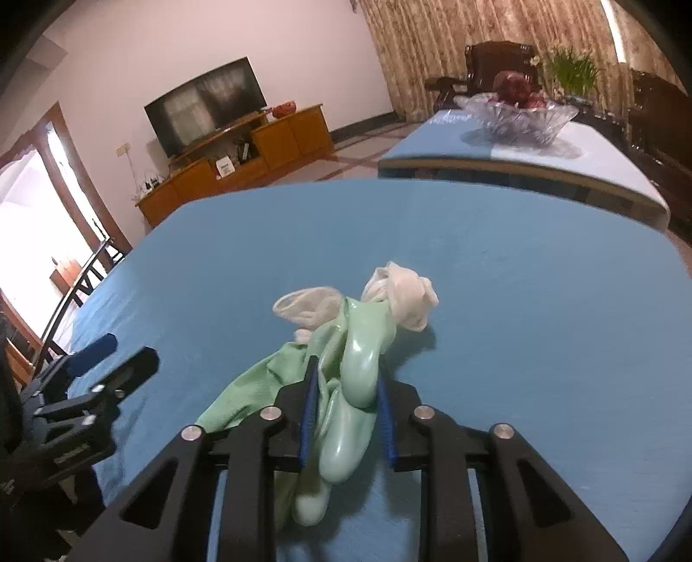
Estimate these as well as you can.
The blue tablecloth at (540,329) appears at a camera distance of 143 millimeters.
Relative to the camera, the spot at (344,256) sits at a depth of 260 millimeters.
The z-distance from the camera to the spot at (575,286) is 151 millimeters.
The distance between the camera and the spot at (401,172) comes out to 450 millimeters.
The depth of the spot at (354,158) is 2242 millimeters.
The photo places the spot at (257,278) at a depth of 282 millimeters.
